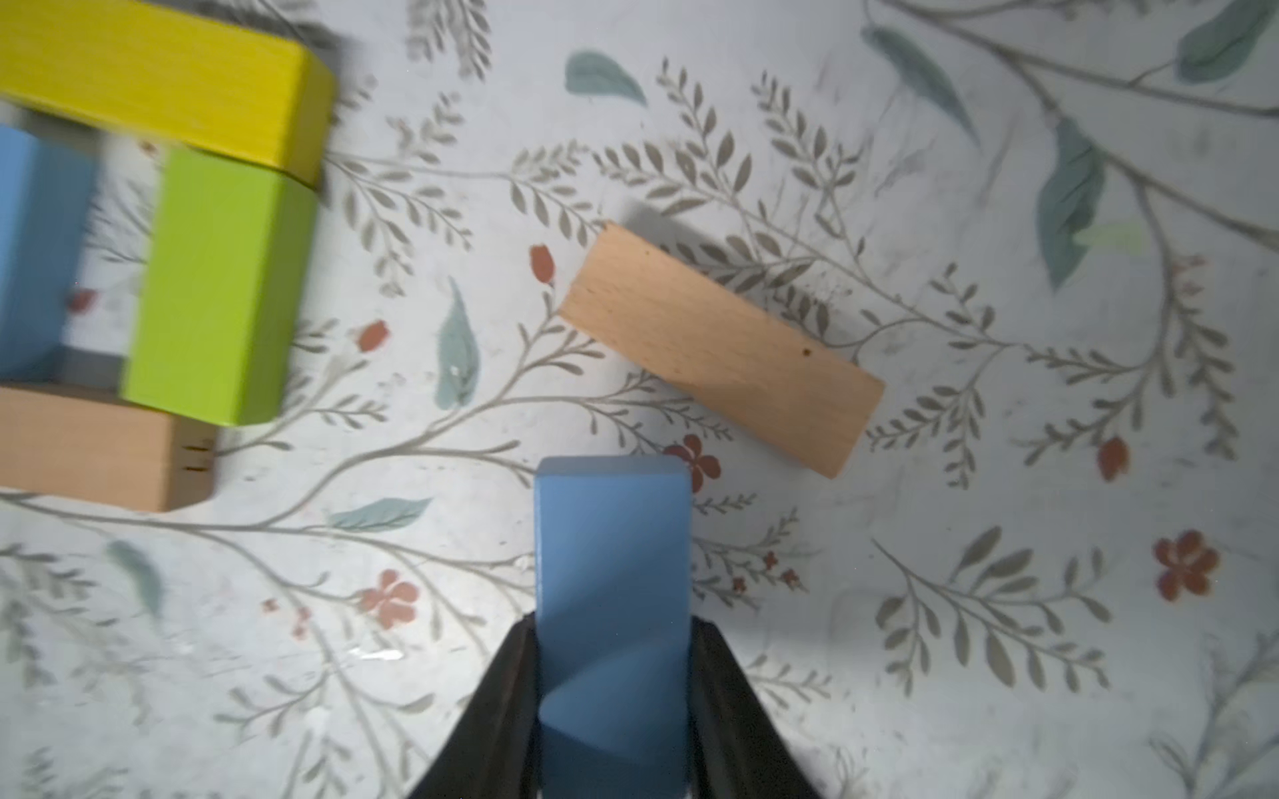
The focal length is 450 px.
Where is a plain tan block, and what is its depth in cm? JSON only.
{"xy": [650, 309], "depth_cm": 10.6}
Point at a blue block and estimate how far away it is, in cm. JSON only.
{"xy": [615, 506], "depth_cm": 8.1}
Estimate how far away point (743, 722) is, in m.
0.066
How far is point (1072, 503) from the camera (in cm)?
11.6
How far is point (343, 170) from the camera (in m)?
0.122
